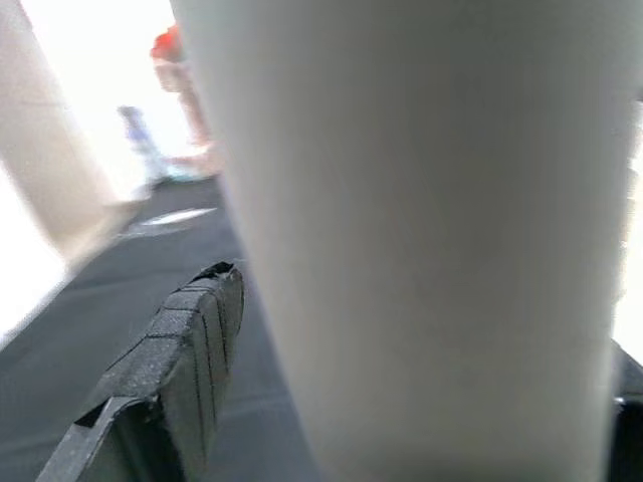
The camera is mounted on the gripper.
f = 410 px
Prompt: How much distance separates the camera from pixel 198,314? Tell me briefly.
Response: Depth: 7.5 cm.

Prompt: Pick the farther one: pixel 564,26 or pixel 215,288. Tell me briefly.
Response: It would be pixel 215,288.

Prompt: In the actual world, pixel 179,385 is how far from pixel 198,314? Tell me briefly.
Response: Close to 1.4 cm.

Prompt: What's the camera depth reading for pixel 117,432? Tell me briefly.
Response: I'd estimate 5.6 cm.

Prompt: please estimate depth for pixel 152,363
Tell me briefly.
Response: Roughly 6.3 cm from the viewpoint.

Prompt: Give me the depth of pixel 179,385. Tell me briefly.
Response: Pixel 179,385 sits about 6.4 cm away.

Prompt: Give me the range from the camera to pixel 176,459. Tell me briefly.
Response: It's roughly 6.3 cm from the lens.

